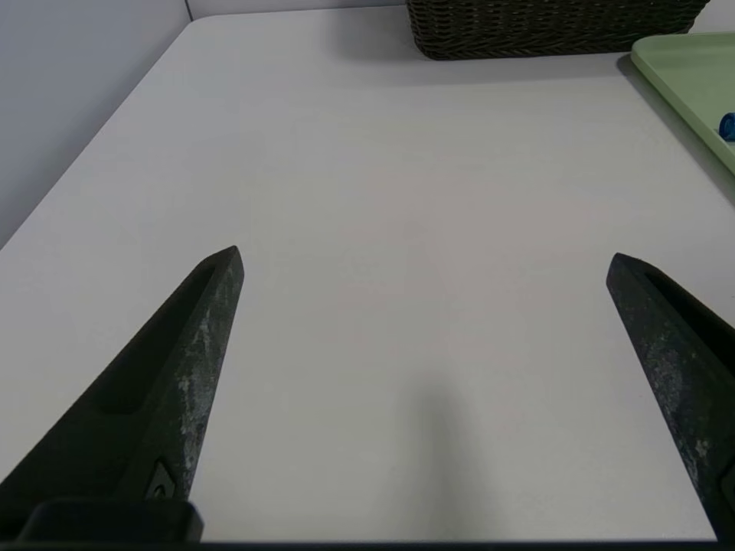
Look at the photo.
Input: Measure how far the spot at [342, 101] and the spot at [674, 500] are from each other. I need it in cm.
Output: 33.7cm.
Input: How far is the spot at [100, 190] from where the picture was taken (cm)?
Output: 32.8cm.
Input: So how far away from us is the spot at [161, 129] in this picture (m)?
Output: 0.381m.
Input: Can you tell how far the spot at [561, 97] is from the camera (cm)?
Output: 36.9cm.
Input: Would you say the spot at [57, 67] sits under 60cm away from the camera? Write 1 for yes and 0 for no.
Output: 1
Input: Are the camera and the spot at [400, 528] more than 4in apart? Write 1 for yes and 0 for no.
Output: 1
